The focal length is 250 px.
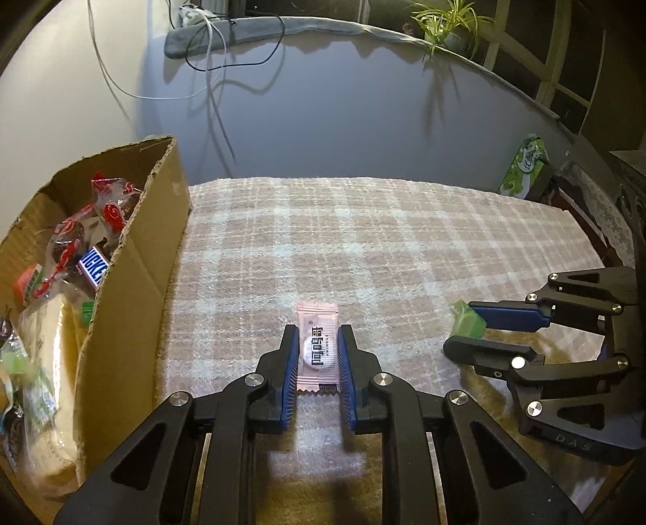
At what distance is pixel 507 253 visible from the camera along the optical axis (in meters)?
0.192

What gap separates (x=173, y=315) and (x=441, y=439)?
0.146 metres

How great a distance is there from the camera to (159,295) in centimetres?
11.8

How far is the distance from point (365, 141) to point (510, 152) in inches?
23.13

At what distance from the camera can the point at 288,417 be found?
0.073 m

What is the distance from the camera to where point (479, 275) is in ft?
0.557

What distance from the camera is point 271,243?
16.7 centimetres

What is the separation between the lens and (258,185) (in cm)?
20.7

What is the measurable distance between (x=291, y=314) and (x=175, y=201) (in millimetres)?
109

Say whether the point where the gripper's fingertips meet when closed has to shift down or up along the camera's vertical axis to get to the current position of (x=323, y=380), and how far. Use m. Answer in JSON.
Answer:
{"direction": "down", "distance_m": 0.020}

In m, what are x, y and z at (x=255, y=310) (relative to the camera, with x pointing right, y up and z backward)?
(-0.036, -0.024, -0.136)

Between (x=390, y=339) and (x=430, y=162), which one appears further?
(x=430, y=162)

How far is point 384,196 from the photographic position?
216mm

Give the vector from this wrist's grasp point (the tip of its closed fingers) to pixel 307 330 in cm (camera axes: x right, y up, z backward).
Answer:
(-0.6, 0.3, 0.7)

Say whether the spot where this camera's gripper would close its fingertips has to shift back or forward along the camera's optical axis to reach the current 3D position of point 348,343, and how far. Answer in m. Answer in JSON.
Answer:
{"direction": "back", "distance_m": 0.026}

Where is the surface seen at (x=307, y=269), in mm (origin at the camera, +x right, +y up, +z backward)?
(-7, -1, -157)

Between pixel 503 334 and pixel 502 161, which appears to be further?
pixel 502 161

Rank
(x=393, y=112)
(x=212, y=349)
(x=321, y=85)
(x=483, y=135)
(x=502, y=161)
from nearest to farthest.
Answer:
(x=212, y=349)
(x=321, y=85)
(x=393, y=112)
(x=483, y=135)
(x=502, y=161)

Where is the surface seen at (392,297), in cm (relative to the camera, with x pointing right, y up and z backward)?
(4.6, -1.9, -15.0)

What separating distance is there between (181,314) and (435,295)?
0.162 metres

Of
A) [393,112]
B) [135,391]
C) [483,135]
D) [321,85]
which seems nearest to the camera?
[135,391]

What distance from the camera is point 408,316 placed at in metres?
0.142

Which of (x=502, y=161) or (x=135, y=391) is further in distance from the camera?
(x=502, y=161)

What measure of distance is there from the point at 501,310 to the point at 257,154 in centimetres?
61.3

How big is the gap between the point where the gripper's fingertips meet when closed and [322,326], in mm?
7

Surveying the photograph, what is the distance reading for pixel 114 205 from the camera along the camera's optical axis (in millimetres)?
102

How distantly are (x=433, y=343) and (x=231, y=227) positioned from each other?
0.159 metres
